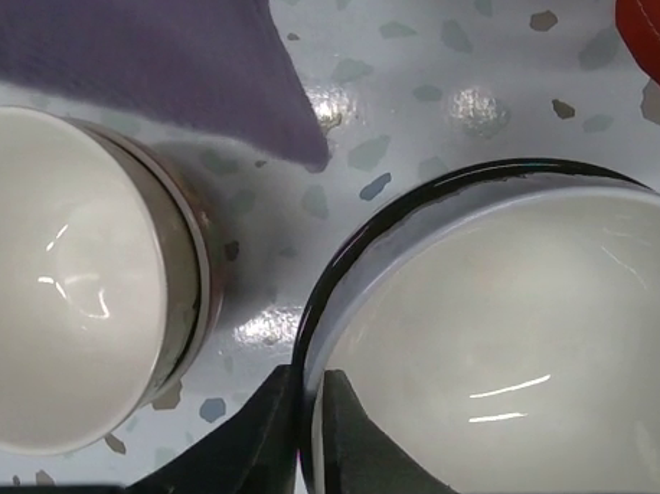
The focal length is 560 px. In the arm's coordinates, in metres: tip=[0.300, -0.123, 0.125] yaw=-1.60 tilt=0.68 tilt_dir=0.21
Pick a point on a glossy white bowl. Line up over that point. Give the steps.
Glossy white bowl: at (36, 268)
Spot straight below the gripper: (367, 297)
Offset right in the picture ≈ -0.134 m
Offset up in the picture ≈ 0.015 m
Picture right, in the arm's axes = (cos(yaw), sin(yaw)) = (cos(-1.60), sin(-1.60)) = (-0.029, -1.000)
Picture up, in the arm's axes = (-sin(yaw), cos(yaw)) = (1.000, -0.029)
Move = offset right × picture right + offset up × picture up = -0.134 × (-0.029, -1.000) + 0.015 × (1.000, -0.029) = (0.019, 0.134) m
New position = tip + move = (0.300, -0.123) + (0.019, 0.134) = (0.319, 0.011) m
Length of the move = √(0.019² + 0.134²) = 0.135 m
Lined up before moving (within 0.02 m)? 0.135 ≥ 0.02, so no
